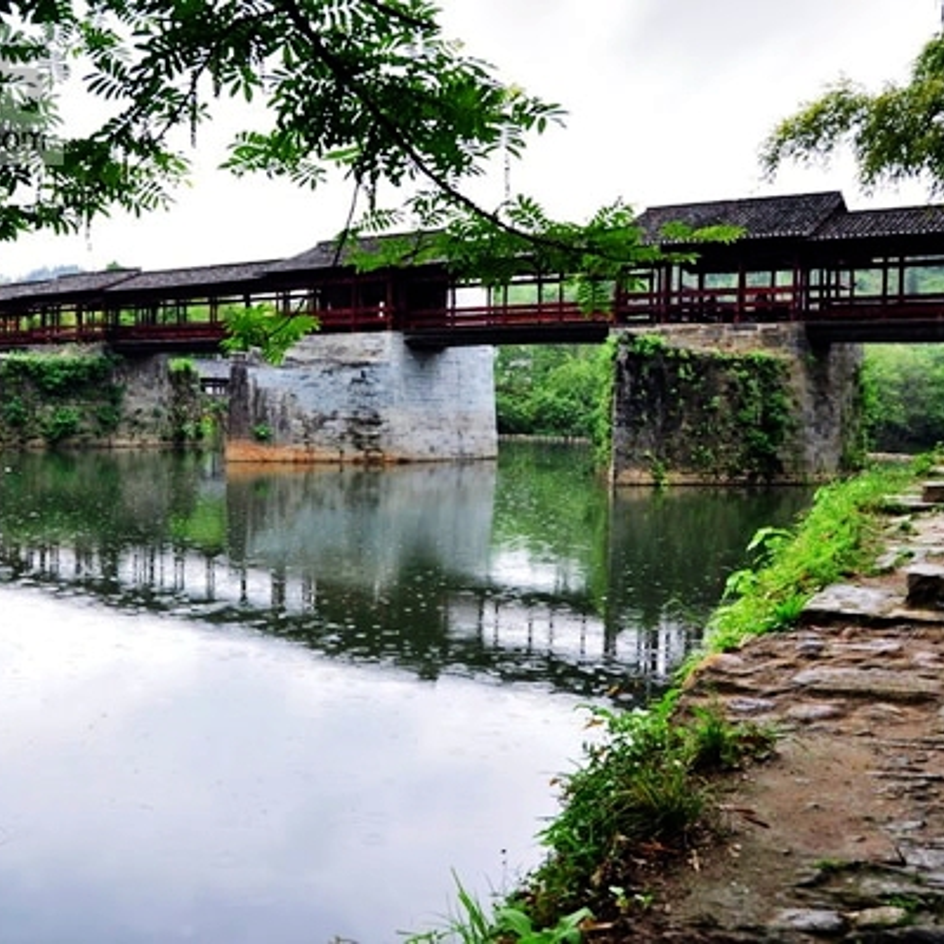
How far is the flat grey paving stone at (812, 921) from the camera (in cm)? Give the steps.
Endpoints: (770, 920), (846, 927)
Actual size ≈ 16.8 cm
Size in pixels = √((846 - 770)² + (927 - 920)²) = 76 px
Focal length ≈ 1120 px
Distance = focal length × actual size / size in pixels = 1120 × 16.8 / 76 = 247.6 cm
